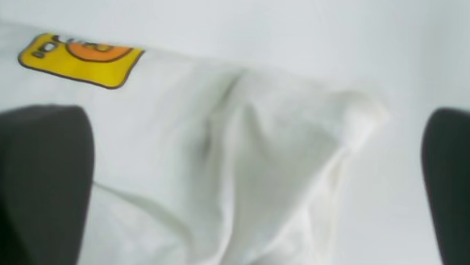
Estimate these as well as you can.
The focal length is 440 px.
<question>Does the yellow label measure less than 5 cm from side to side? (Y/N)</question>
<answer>Y</answer>
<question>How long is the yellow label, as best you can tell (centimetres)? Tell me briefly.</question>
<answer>around 7.9 cm</answer>
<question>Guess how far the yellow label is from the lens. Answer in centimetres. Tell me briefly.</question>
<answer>The depth is 29.9 cm.</answer>
